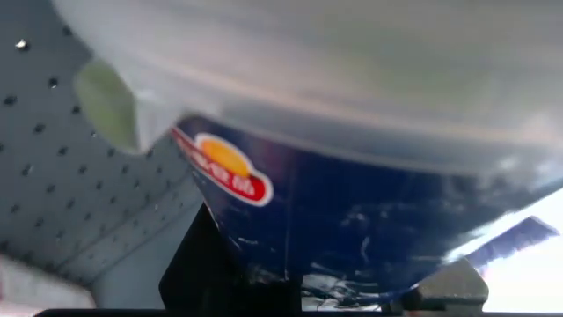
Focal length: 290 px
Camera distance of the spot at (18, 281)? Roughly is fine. 213 mm
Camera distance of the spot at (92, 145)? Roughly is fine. 214 mm
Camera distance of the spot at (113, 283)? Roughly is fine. 300 mm
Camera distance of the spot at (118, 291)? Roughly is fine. 294 mm
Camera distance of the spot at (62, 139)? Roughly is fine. 195 mm
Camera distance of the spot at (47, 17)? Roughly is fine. 148 mm
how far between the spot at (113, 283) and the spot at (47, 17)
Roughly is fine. 259 mm
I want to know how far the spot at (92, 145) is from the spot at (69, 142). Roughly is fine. 16 mm
